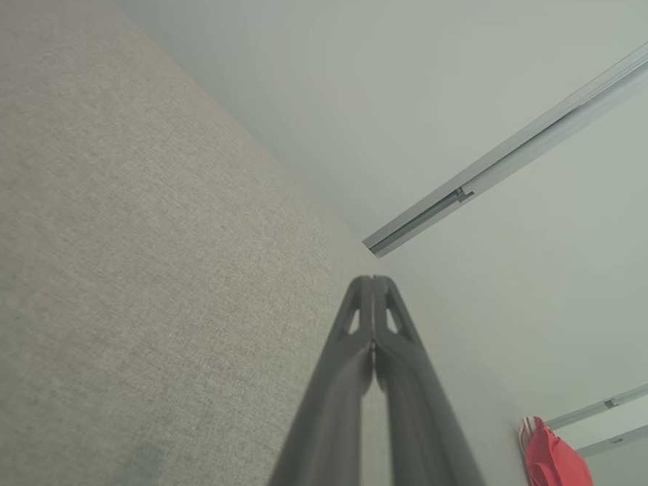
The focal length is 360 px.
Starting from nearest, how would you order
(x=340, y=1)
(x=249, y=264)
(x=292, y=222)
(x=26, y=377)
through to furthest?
(x=26, y=377) → (x=249, y=264) → (x=292, y=222) → (x=340, y=1)

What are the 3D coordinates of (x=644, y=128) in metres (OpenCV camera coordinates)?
(0.624, -0.228, 0.612)

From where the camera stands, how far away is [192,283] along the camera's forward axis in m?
0.22

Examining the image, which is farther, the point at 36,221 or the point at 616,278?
the point at 616,278

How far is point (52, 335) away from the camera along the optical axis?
0.518ft

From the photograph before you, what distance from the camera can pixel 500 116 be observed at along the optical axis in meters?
0.63

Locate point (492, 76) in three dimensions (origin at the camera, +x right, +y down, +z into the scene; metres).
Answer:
(0.290, -0.290, 0.594)

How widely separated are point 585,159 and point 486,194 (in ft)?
0.68

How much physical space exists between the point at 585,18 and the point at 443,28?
0.774ft

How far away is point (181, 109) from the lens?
1.098ft

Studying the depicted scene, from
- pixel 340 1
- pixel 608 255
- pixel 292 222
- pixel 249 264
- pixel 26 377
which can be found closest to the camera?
pixel 26 377

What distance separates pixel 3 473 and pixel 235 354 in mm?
105

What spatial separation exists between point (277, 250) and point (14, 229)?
16.4cm

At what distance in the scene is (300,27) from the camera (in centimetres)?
58.0

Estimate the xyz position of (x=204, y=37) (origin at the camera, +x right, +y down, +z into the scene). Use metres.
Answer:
(-0.184, -0.320, 0.600)

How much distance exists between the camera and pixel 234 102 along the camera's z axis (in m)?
0.65

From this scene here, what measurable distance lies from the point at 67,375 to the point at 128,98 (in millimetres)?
211

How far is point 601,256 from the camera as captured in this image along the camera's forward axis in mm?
773

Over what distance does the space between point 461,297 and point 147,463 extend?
0.84 meters

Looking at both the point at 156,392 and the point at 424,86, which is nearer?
the point at 156,392

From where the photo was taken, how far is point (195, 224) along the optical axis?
0.830 feet

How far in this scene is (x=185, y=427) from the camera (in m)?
0.17

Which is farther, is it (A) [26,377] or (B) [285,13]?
(B) [285,13]
